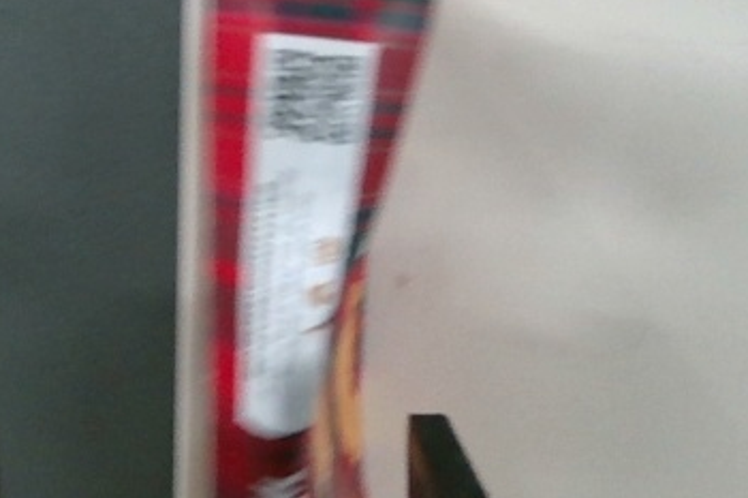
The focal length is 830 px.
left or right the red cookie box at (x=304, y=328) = Right
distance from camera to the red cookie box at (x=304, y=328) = 15 cm
